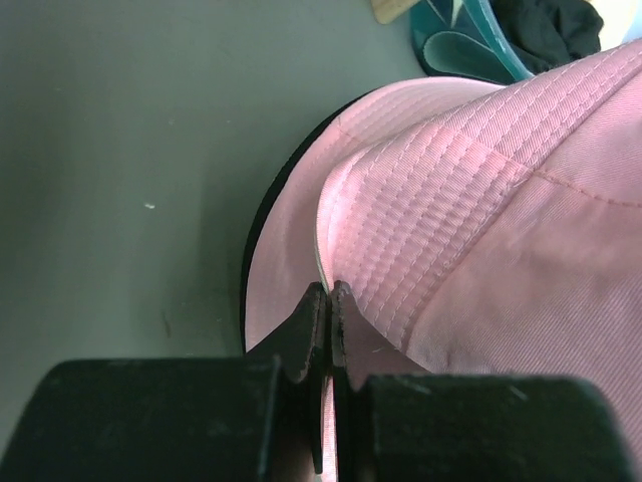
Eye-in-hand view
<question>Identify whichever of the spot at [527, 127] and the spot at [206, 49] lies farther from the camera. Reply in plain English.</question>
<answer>The spot at [206, 49] is deeper.</answer>
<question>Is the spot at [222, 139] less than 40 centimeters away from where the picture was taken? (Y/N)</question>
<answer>Y.</answer>
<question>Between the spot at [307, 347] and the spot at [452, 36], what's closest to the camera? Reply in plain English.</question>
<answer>The spot at [307, 347], it seems.</answer>
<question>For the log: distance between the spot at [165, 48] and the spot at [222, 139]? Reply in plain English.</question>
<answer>Estimated: 5.7 centimeters.</answer>
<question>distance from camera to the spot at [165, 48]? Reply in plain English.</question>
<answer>About 21.7 centimeters from the camera.</answer>
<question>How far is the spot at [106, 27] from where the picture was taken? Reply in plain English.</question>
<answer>Looks like 19.8 centimeters.</answer>
